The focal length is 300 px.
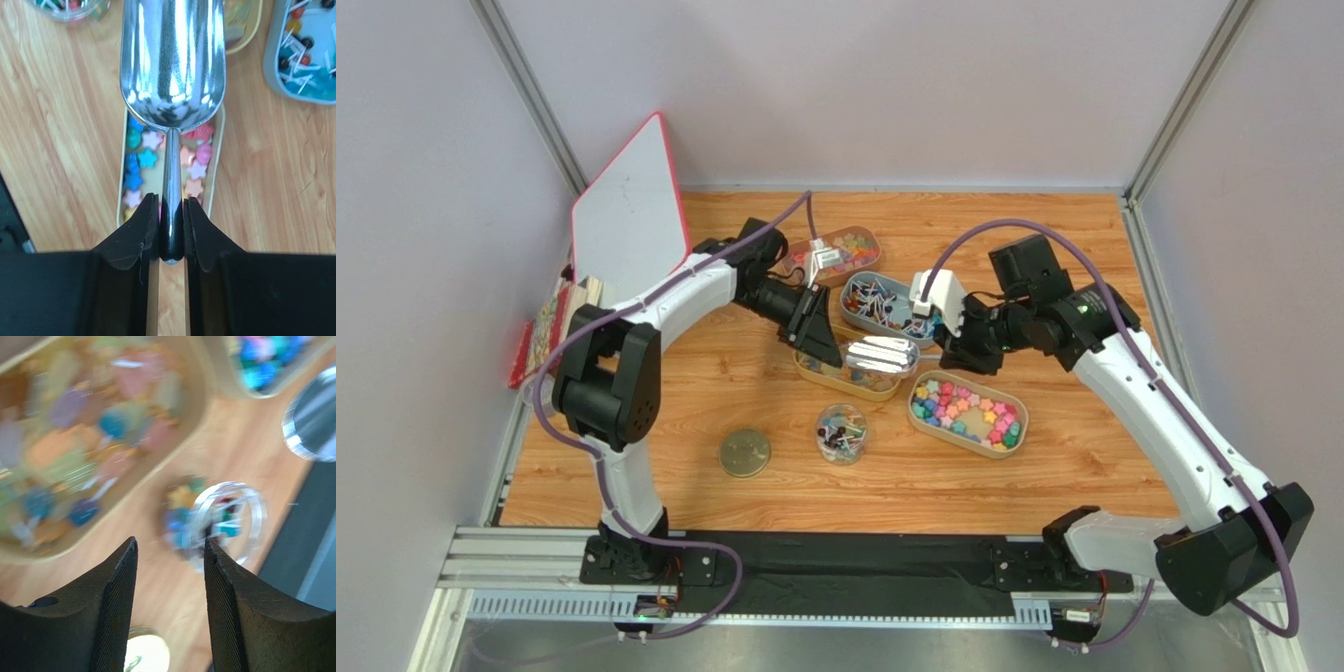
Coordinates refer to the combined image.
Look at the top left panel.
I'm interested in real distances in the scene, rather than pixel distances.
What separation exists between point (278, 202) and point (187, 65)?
0.307 metres

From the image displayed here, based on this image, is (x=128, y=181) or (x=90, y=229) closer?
(x=128, y=181)

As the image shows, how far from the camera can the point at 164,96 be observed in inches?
4.99

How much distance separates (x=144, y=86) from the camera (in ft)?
0.415

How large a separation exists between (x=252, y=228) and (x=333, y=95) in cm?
18.8

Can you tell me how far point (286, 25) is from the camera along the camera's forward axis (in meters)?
0.313

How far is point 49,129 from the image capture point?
0.340 m

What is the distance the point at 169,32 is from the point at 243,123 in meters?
0.251

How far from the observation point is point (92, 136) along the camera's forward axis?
0.346m

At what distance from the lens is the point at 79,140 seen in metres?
0.346

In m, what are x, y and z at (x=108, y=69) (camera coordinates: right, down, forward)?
(-0.064, -0.108, 0.329)

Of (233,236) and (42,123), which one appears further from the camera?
(233,236)

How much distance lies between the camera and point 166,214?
119 millimetres

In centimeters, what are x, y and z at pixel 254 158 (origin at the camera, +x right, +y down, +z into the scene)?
(10.7, -1.1, 36.9)

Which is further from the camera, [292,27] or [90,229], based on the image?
[90,229]

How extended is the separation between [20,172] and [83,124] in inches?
3.66

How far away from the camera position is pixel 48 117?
33.7 centimetres

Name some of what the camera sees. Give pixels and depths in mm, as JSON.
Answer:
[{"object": "empty metal scoop", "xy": [172, 63], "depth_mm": 124}]
